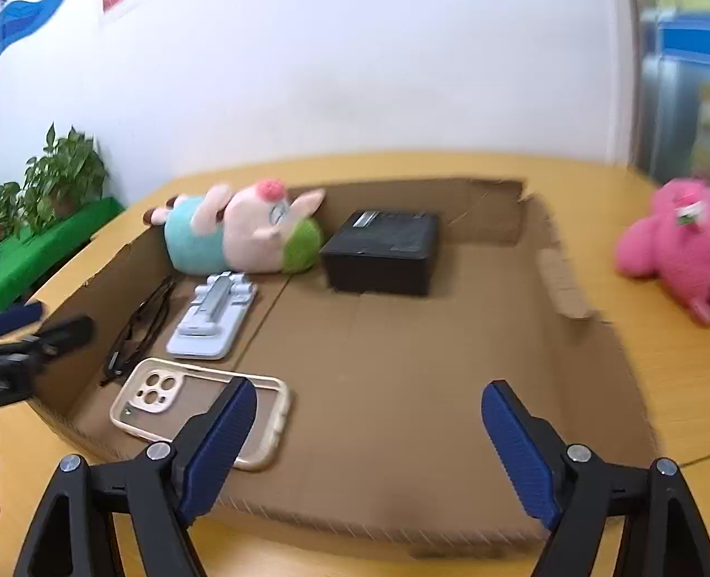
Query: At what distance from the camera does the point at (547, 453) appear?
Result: The camera is 6.8 centimetres from the point at (547, 453).
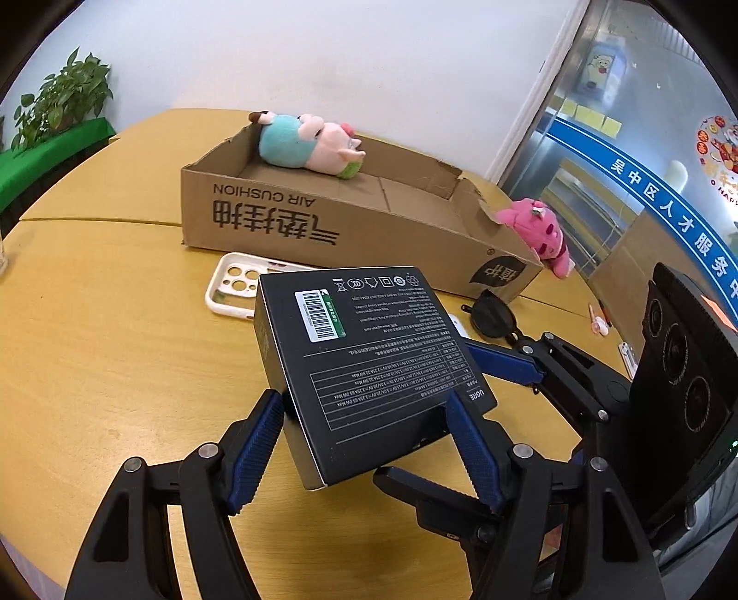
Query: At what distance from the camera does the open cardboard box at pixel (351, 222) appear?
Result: The camera is 25.7 centimetres from the open cardboard box at pixel (351, 222).
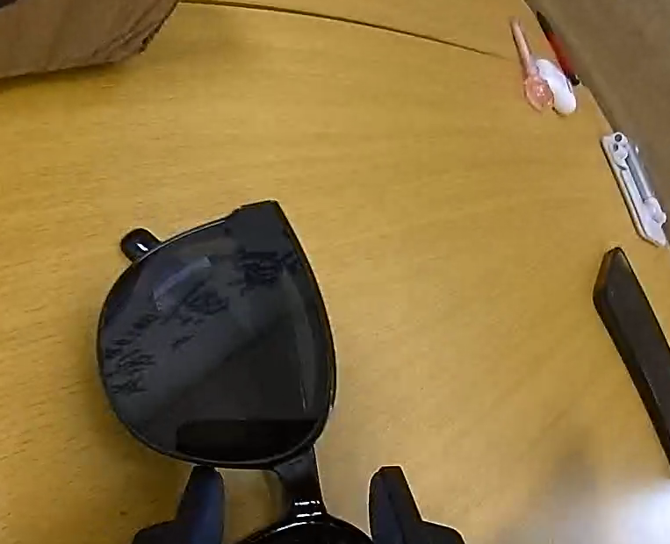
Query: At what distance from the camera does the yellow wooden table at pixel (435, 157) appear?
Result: The camera is 25.0 centimetres from the yellow wooden table at pixel (435, 157).
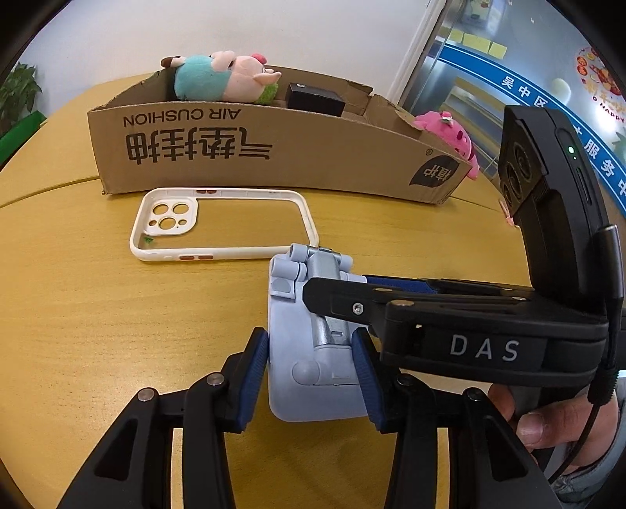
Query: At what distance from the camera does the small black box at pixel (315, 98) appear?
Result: The camera is 34.4 centimetres from the small black box at pixel (315, 98).
